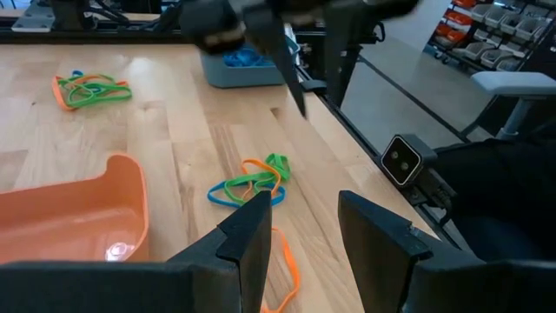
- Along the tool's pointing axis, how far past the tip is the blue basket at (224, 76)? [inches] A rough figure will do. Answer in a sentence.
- Counting only the direction the gripper points, the blue basket at (224, 76) is ahead of the jaw tips by 13 in.
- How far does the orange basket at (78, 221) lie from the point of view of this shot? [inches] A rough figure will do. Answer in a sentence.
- The orange basket at (78, 221) sits 9 in from the camera.
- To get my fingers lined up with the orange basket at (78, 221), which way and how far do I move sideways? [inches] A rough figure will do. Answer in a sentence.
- The left/right displacement of the orange basket at (78, 221) relative to the tool tip is 7 in to the left.
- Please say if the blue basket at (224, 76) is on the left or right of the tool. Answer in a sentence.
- In the photo, the blue basket at (224, 76) is found to the left of the gripper.
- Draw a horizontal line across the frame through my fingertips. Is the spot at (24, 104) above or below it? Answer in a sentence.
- The spot at (24, 104) appears above the fingertips in the frame.
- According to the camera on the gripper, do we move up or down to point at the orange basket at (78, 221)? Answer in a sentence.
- In the camera picture, the jaws need to travel toward the orange basket at (78, 221) by going down.
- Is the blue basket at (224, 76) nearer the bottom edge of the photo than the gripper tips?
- No.
